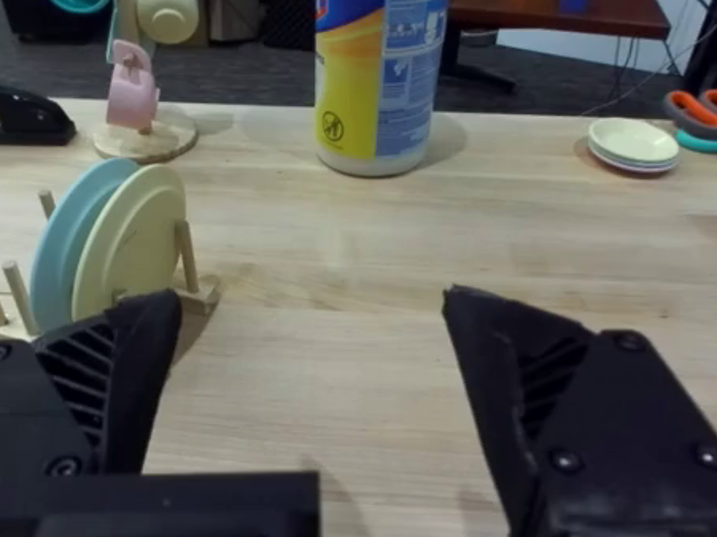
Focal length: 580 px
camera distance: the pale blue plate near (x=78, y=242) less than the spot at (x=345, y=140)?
yes
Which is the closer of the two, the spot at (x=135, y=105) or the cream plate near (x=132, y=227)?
cream plate near (x=132, y=227)
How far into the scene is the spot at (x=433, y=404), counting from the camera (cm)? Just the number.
34.8
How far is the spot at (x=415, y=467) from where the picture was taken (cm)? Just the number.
31.6
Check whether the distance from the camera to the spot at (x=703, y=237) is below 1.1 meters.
yes
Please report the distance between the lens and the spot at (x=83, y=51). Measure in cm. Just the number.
291.5
